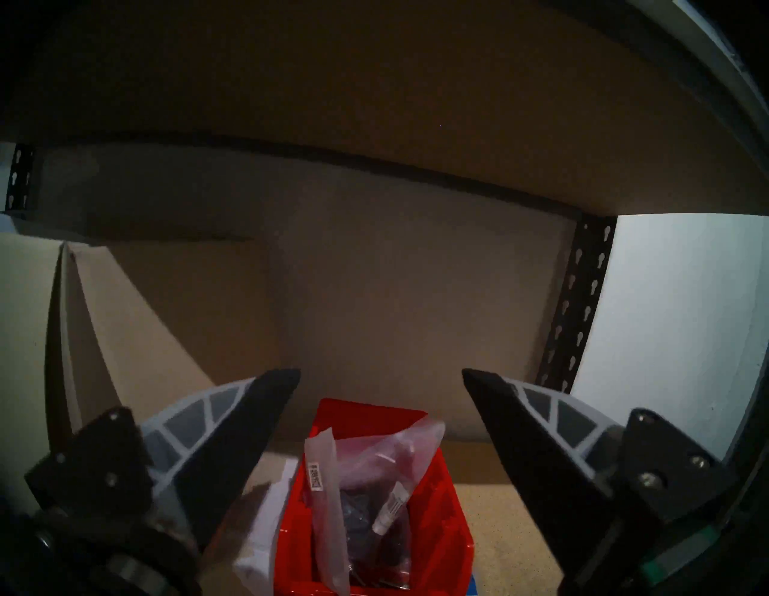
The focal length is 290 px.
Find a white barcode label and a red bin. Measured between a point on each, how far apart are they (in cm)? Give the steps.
White barcode label: at (399, 495), depth ≈ 16.6 cm
Red bin: at (442, 541), depth ≈ 15.8 cm
Difference in the image plane ≈ 3.9 cm
Depth difference = 16.6 − 15.8 = 0.8 cm
Distance = √(difference in the image plane² + depth difference²) = √(3.9² + 0.8²) = 4.0 cm
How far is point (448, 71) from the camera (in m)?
0.125
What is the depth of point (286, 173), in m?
0.346
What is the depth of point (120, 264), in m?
0.122
